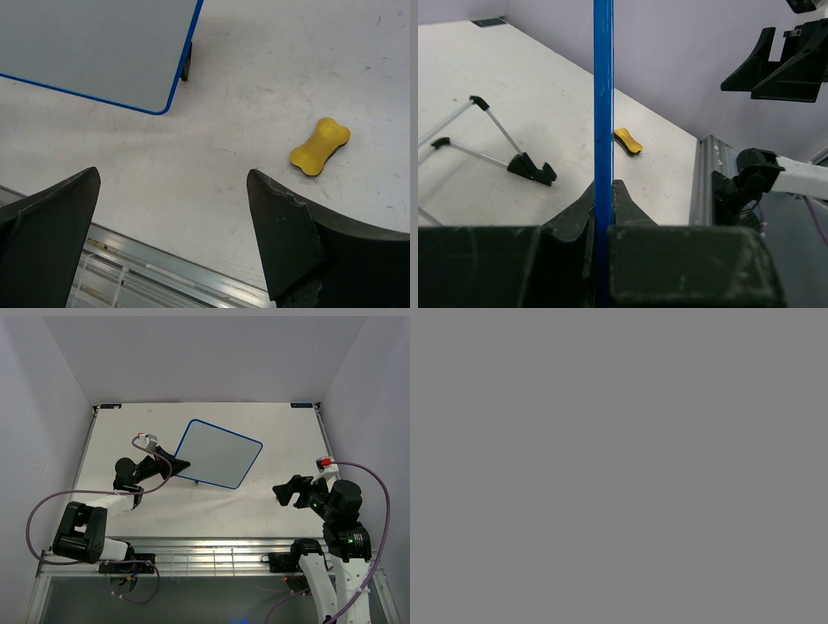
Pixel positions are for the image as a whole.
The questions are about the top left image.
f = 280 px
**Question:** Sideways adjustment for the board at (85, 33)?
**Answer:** 4.0 inches to the left

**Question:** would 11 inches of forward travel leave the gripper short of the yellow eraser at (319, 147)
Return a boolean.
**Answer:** false

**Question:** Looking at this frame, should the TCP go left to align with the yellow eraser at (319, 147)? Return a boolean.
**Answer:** false

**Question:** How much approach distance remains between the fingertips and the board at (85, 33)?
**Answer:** about 7.7 inches

